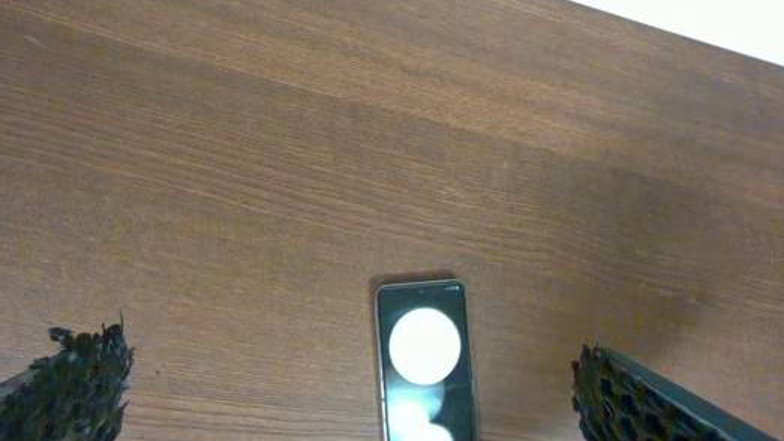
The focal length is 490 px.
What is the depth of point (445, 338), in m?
0.374
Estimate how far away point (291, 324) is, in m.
0.361
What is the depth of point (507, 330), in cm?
39.1
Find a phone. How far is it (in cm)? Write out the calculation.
Location: (421, 308)
Opposite edges: (380, 379), (472, 371)
Apparent size = √((472 - 380)² + (379 - 371)²) = 92 px
True size ≈ 7.2 cm
Depth = focal length × true size / apparent size = 490 × 7.2 / 92 = 38.3 cm
